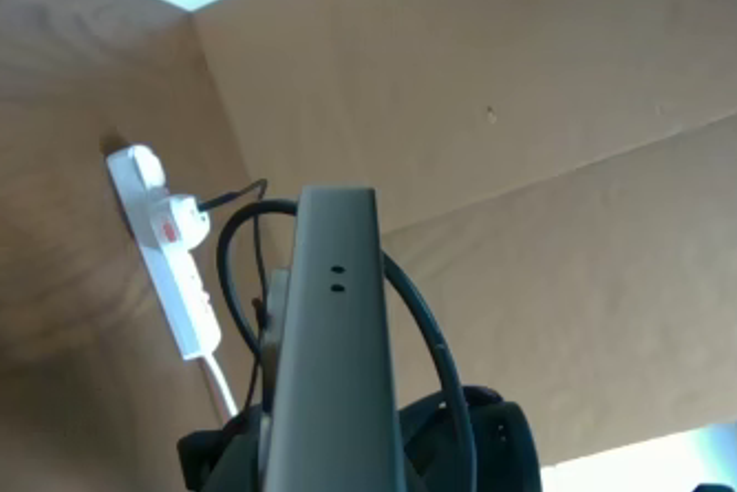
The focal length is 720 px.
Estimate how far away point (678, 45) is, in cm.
93.2
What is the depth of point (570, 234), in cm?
99.8
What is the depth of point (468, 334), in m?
1.049
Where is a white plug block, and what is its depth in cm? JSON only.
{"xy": [166, 219], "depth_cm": 64.8}
